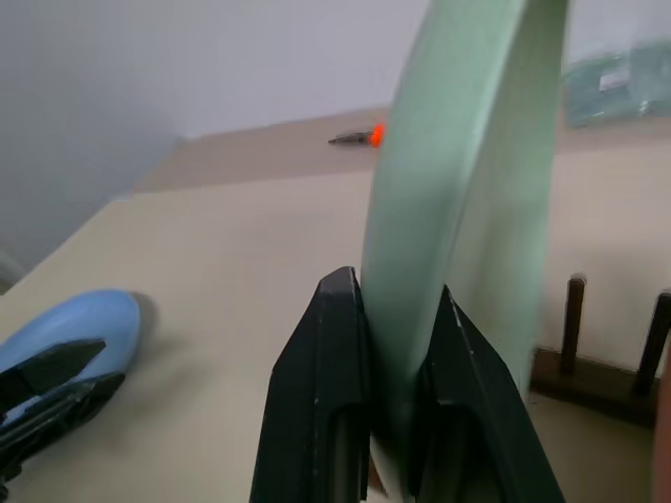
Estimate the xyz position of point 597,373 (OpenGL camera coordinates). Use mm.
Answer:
(152, -69, -233)

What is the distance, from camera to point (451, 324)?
68 mm

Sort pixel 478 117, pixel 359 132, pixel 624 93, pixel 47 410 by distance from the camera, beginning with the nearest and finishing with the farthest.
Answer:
pixel 478 117, pixel 47 410, pixel 624 93, pixel 359 132

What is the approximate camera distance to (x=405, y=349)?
0.063 meters

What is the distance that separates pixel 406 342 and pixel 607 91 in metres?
0.537

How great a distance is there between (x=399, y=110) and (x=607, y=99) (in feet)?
1.681

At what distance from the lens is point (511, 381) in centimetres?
6.0

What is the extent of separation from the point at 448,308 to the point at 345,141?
55.6cm

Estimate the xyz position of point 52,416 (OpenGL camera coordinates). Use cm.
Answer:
(-16.9, -10.1, -25.1)

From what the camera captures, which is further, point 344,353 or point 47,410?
point 47,410

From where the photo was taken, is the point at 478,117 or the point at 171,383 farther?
the point at 171,383

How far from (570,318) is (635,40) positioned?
1.568 ft

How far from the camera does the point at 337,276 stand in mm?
81

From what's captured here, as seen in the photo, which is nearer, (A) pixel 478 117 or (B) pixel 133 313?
(A) pixel 478 117

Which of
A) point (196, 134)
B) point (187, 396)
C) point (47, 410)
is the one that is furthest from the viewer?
point (196, 134)

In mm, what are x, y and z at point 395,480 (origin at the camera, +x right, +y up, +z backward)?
(11, -39, -70)

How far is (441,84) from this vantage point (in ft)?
0.197

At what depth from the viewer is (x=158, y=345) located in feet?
1.295

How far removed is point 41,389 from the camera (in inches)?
10.96

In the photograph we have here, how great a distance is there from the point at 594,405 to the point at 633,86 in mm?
388

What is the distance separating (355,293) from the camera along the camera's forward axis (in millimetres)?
74

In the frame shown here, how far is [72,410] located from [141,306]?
0.198 metres

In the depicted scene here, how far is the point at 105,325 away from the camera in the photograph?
430 millimetres
